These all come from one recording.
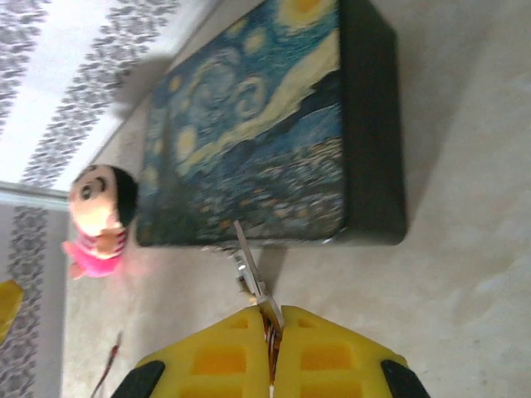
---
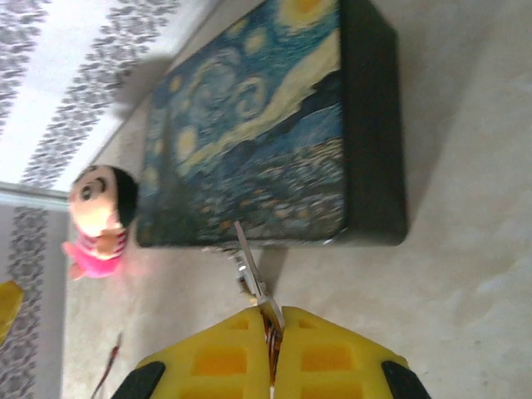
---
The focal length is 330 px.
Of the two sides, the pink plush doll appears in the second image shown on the left.
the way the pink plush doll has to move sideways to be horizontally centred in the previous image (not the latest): right.
